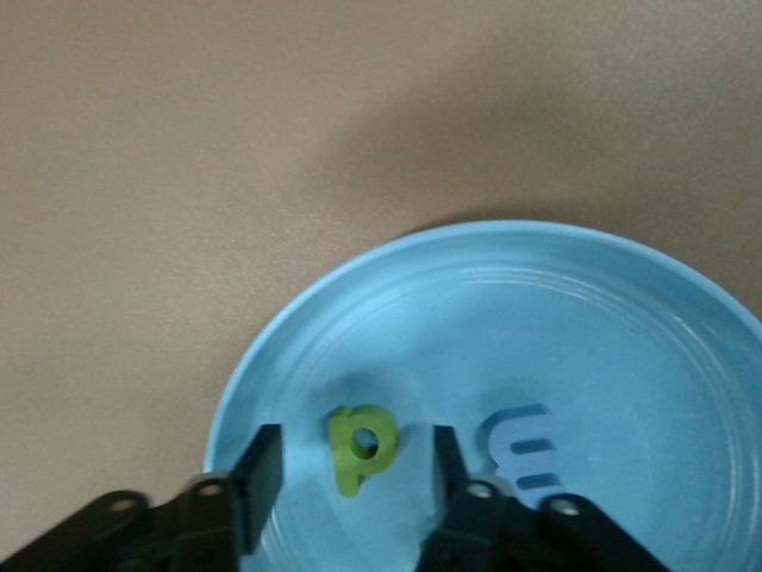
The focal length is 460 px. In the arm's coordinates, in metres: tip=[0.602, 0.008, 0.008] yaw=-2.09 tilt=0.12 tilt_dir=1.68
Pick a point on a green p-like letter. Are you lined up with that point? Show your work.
Green p-like letter: at (360, 447)
Where the gripper would land: (356, 463)
Gap right in the image ≈ 0.000 m
Gap up in the image ≈ 0.004 m
Image right, in the arm's axes = (cos(yaw), sin(yaw)) = (cos(-2.09), sin(-2.09)) = (-0.496, -0.868)
Image up, in the arm's axes = (-sin(yaw), cos(yaw)) = (0.868, -0.496)
Move = gap right × image right + gap up × image up = 0.000 × (-0.496, -0.868) + 0.004 × (0.868, -0.496) = (0.003, -0.002) m
Target = tip + move = (0.602, 0.008) + (0.003, -0.002) = (0.605, 0.006) m
Distance to move = √(0.003² + (-0.002)²) = 0.004 m
Lined up (within 0.02 m)? 0.004 < 0.02, so yes
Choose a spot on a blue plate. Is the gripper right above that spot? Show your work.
Blue plate: at (667, 359)
Where the gripper would land: (356, 463)
Gap right in the image ≈ 0.105 m
Gap up in the image ≈ 0.039 m
Image right, in the arm's axes = (cos(yaw), sin(yaw)) = (cos(-2.09), sin(-2.09)) = (-0.496, -0.868)
Image up, in the arm's axes = (-sin(yaw), cos(yaw)) = (0.868, -0.496)
Move = gap right × image right + gap up × image up = 0.105 × (-0.496, -0.868) + 0.039 × (0.868, -0.496) = (-0.018, -0.110) m
Target = tip + move = (0.602, 0.008) + (-0.018, -0.110) = (0.584, -0.102) m
Distance to move = √((-0.018)² + (-0.110)²) = 0.111 m
Lined up (within 0.02 m)? 0.111 ≥ 0.02, so no
